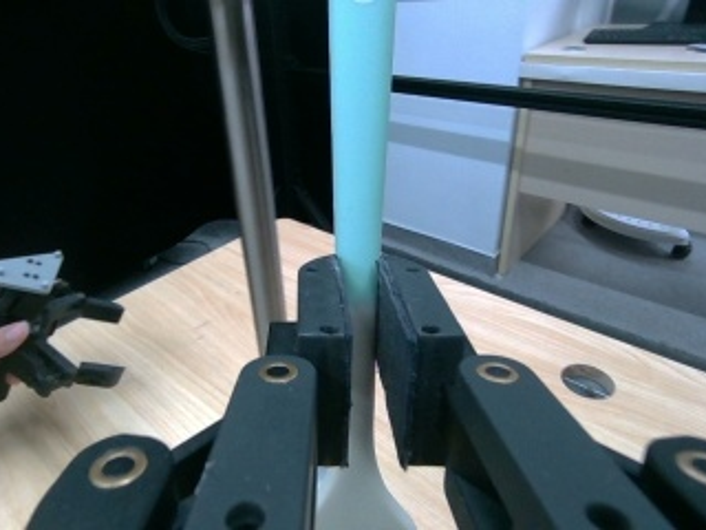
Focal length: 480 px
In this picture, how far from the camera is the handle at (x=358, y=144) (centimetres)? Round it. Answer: Estimated at 9 cm.
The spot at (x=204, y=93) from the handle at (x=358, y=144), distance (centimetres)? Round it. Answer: About 184 cm, straight-line.
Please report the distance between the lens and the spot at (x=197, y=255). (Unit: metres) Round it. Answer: Looks like 1.88 m.
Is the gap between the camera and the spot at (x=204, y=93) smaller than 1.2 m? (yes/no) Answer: no
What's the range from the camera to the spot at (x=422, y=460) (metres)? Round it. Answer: 0.08 m.
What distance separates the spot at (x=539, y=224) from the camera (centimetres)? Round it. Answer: The camera is 194 cm from the spot at (x=539, y=224).
